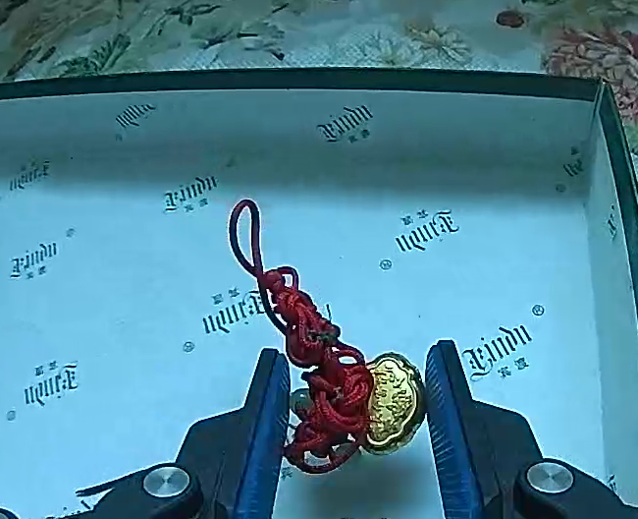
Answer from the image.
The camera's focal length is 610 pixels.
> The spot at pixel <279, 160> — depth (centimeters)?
19.1
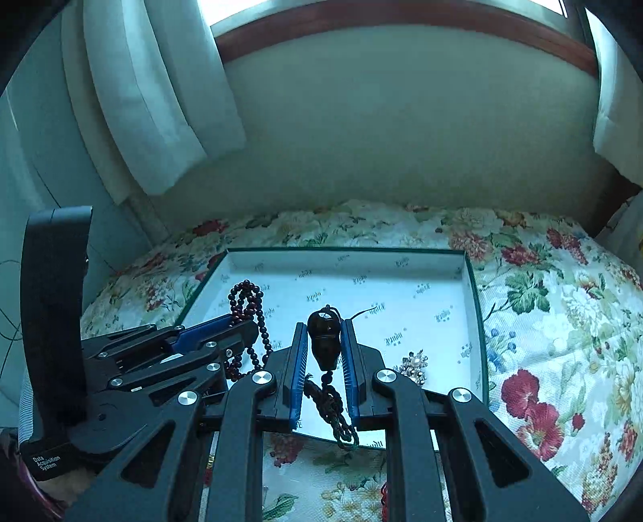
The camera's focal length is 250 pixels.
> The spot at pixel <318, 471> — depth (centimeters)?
15.3
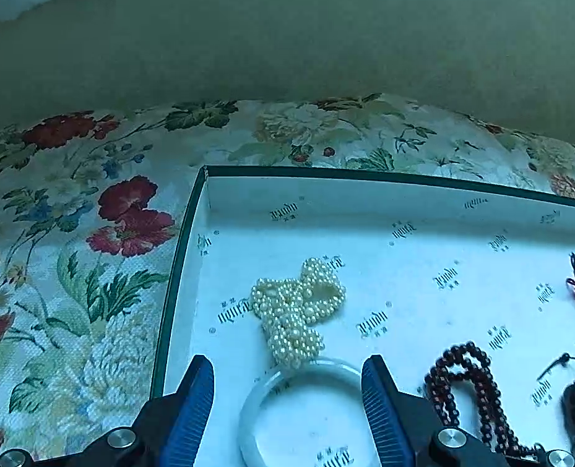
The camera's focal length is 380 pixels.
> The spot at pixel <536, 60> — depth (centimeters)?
39.0
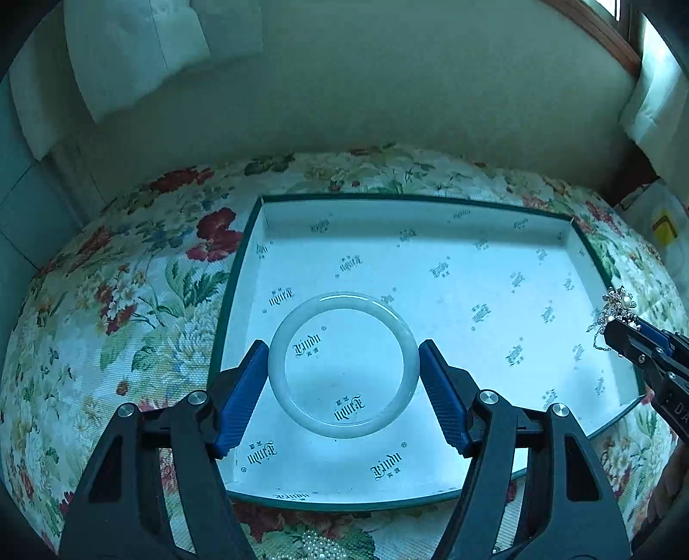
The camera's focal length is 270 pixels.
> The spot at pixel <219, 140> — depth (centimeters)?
35.2
